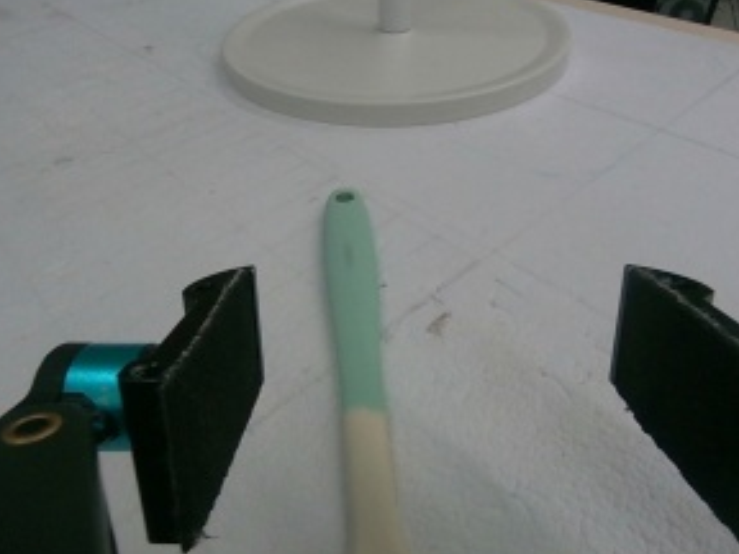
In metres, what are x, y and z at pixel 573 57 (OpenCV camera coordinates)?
(0.120, -0.129, 0.327)

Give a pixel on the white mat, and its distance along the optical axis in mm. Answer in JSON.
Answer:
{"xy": [29, 206], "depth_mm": 232}

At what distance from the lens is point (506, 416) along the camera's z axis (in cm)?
14.7

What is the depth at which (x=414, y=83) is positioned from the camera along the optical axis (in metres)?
0.274

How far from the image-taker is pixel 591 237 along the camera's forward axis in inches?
7.92

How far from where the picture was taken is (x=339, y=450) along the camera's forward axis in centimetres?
14.0

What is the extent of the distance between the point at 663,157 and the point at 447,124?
0.097 metres

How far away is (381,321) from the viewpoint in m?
0.175

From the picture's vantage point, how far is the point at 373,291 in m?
0.183

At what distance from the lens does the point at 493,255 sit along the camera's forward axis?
0.645 feet

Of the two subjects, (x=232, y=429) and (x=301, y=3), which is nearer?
(x=232, y=429)

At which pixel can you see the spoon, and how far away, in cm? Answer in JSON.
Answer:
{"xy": [357, 347], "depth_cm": 16.3}

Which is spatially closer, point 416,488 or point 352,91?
point 416,488

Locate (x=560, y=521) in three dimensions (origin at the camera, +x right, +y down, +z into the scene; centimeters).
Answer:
(4.3, 5.5, 12.4)

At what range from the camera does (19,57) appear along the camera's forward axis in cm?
36.8

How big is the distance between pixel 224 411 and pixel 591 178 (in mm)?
195

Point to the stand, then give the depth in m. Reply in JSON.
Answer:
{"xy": [396, 52], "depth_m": 0.305}

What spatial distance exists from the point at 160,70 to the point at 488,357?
0.280m

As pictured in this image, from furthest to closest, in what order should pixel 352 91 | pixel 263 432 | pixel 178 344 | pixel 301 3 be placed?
pixel 301 3, pixel 352 91, pixel 263 432, pixel 178 344

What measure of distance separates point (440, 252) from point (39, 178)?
0.599ft
